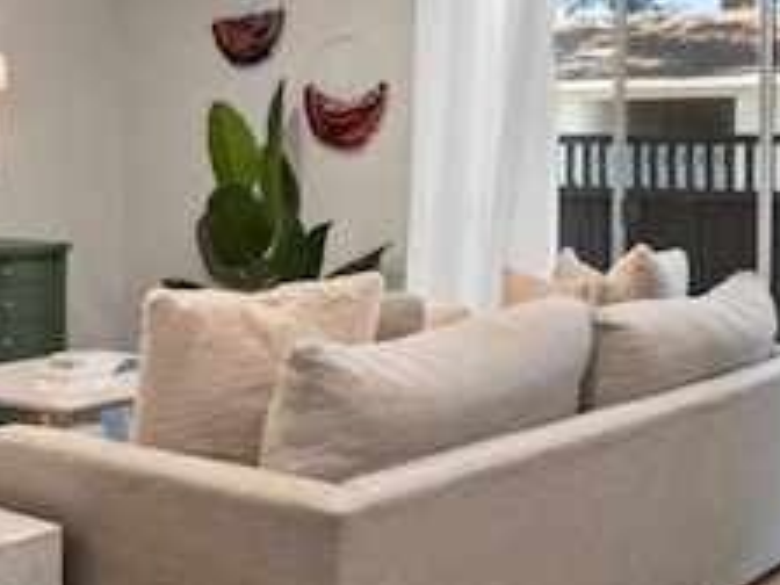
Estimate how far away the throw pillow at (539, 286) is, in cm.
384.2
